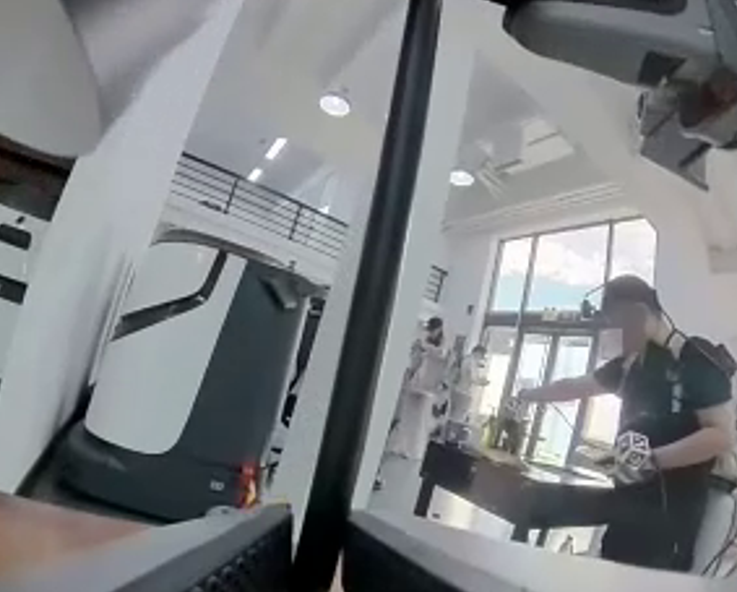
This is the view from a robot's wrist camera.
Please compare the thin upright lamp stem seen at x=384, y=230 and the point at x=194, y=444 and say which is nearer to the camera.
Of the thin upright lamp stem seen at x=384, y=230 and the point at x=194, y=444, the one in front from the camera's view is the thin upright lamp stem seen at x=384, y=230.
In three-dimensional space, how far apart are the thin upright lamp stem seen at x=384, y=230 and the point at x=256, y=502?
Going straight from the thin upright lamp stem seen at x=384, y=230 to the point at x=256, y=502 covers 58.3 inches.
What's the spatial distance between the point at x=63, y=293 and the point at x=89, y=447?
As the crow flies, the point at x=63, y=293 to the point at x=89, y=447 is 23.1 inches.
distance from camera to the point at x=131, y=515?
By my estimate, the point at x=131, y=515 is 44.8 inches from the camera.
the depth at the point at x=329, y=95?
The z-distance from the camera to the point at x=329, y=95 is 236.8 inches.
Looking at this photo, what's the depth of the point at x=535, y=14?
The distance from the camera to the point at x=535, y=14 comes out to 5.9 inches.
